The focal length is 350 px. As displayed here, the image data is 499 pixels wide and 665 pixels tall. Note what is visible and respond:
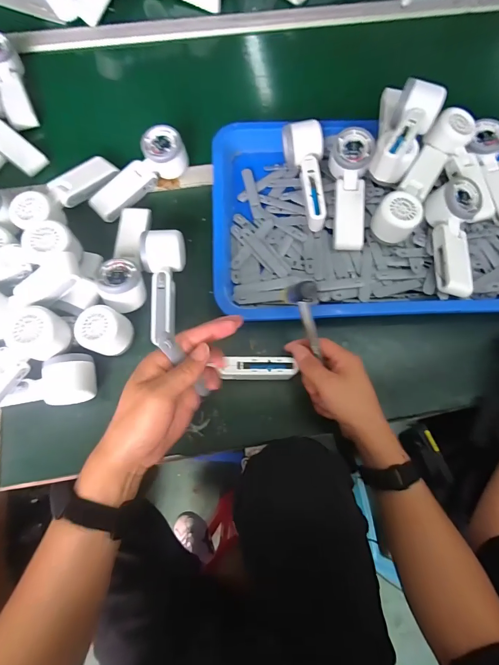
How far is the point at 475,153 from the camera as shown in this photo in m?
0.54

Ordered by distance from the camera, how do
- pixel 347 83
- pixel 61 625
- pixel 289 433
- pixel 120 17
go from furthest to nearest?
pixel 347 83 → pixel 120 17 → pixel 289 433 → pixel 61 625

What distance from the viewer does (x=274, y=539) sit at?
384mm

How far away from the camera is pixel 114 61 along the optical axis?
78.1cm

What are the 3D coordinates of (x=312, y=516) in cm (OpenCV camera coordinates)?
(7.0, 20.3, 38.7)

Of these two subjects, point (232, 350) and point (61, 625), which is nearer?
point (61, 625)

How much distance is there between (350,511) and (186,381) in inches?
9.40

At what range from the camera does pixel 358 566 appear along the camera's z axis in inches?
14.69

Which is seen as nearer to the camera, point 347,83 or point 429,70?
point 429,70

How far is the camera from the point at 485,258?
0.53 metres

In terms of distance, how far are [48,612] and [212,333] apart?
0.26m

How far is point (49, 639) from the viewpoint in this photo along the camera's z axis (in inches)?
11.16

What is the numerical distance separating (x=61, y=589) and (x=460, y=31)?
1.12 m

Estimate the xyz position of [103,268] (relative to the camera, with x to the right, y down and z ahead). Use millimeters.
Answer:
(-195, -86, 470)

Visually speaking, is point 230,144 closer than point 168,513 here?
Yes

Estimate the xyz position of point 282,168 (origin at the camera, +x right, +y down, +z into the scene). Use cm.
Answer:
(5.4, -26.8, 57.2)

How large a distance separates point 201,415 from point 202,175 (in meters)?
0.38

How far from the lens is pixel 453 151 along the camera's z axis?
1.728ft

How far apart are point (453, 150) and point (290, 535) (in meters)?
0.58

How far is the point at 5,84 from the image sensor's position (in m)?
0.60

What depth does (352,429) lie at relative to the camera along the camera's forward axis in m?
0.40

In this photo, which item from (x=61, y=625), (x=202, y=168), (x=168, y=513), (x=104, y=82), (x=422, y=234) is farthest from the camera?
(x=168, y=513)
